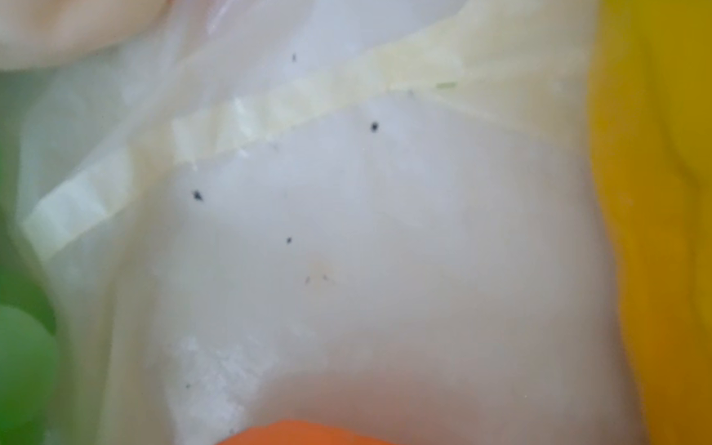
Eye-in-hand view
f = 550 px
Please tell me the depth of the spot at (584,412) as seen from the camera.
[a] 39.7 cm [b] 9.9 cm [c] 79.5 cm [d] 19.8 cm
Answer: b
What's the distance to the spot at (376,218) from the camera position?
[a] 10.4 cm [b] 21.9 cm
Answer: a
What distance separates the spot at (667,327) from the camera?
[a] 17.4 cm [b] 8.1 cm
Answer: b
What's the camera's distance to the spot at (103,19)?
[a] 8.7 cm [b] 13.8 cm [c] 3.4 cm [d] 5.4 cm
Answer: a
